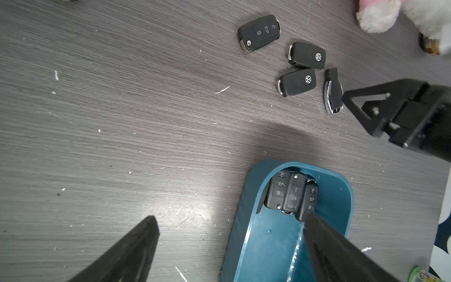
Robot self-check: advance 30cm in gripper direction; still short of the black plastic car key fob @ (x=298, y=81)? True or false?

False.

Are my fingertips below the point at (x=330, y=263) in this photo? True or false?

False.

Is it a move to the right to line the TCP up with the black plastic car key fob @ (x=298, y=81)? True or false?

True.

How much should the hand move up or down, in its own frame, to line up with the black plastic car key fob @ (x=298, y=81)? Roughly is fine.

Up by 5cm.

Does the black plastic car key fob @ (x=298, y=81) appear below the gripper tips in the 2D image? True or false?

False.

